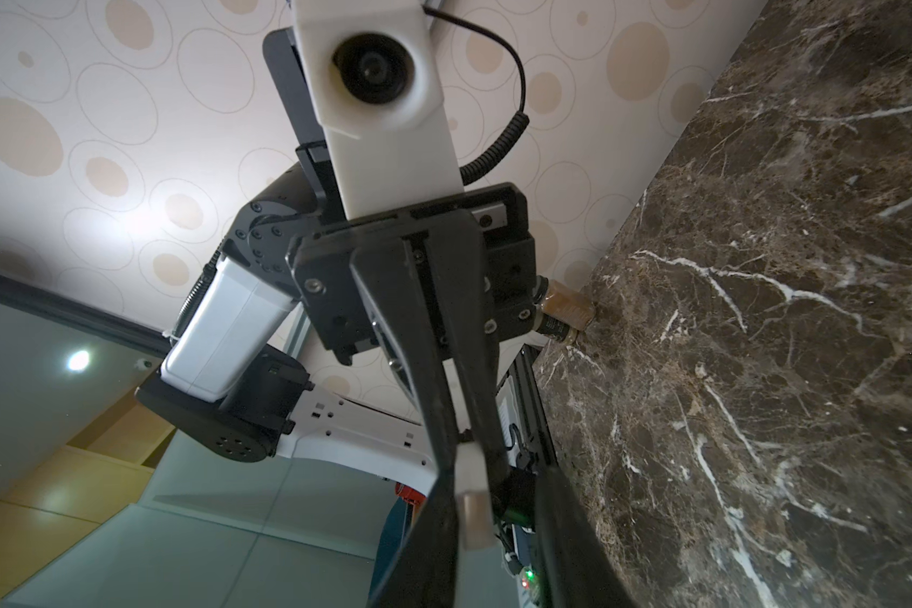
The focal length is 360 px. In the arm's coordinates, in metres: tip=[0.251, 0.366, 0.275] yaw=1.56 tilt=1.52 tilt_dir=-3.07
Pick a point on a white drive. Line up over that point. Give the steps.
White drive: at (475, 498)
Spot straight below the gripper: (502, 489)
Offset right in the image ≈ 0.002 m
Offset up in the image ≈ -0.006 m
Image right, in the arm's axes = (cos(yaw), sin(yaw)) = (cos(1.56), sin(1.56)) = (0.011, 1.000)
Image up, in the arm's axes = (-sin(yaw), cos(yaw)) = (-1.000, 0.011)
Move = offset right * image right + offset up * image up = 0.002 * (0.011, 1.000) + (-0.006) * (-1.000, 0.011) = (0.006, 0.002) m
New position = tip + move = (0.251, 0.366) + (0.006, 0.002) = (0.257, 0.368) m
Length of the move = sqrt(0.006^2 + 0.002^2) = 0.006 m
Lined up before the move (within 0.02 m)? 0.006 < 0.02, so yes
